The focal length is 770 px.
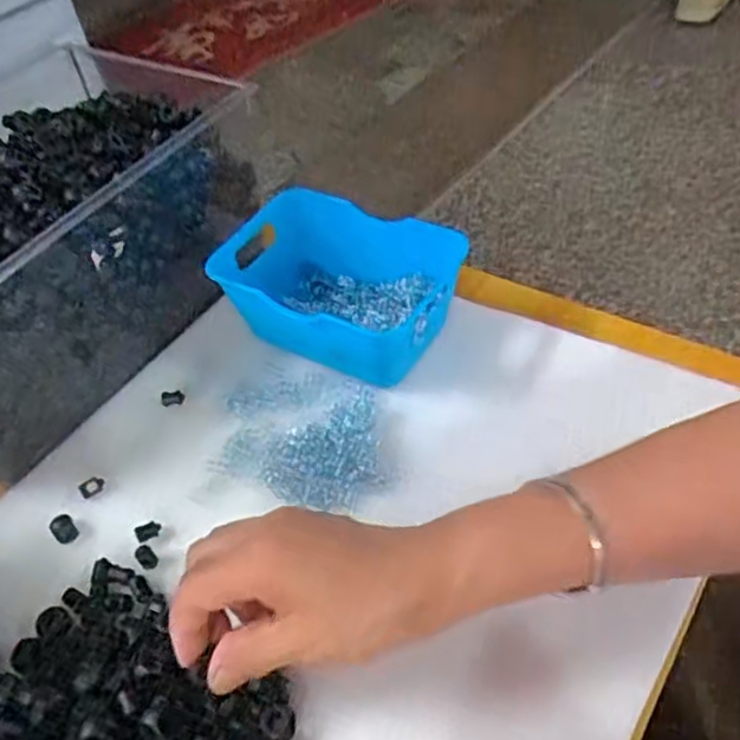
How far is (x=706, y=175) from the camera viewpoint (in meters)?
1.376

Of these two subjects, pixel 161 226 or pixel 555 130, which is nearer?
pixel 161 226

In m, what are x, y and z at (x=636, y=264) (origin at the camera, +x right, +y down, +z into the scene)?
(0.437, -0.174, 1.255)

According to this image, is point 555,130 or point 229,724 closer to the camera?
point 229,724

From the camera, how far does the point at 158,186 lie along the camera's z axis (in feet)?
1.611

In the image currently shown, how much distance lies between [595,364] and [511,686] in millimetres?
209

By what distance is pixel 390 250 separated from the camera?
1.726 feet

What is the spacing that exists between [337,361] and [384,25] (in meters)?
1.138

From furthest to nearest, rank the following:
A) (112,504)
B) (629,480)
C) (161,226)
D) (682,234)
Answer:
(682,234)
(161,226)
(112,504)
(629,480)

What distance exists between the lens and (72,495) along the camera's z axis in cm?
46.4

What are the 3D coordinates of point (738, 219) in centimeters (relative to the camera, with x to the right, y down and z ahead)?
(62.7, -25.7, 130.4)

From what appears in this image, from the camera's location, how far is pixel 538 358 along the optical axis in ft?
1.624

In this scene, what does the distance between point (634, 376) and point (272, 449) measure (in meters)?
0.229

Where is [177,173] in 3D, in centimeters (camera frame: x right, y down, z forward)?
(-12.6, -12.9, 50.3)

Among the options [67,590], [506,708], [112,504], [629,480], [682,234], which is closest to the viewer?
[629,480]

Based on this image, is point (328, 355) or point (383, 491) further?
point (328, 355)

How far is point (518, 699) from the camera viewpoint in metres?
0.366

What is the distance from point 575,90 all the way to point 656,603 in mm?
1422

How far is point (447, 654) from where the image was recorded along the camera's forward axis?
1.227ft

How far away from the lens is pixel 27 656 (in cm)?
38.8

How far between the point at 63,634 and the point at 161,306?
0.752 ft

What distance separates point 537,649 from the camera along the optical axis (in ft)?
1.222

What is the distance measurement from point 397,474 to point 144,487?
15.4 centimetres
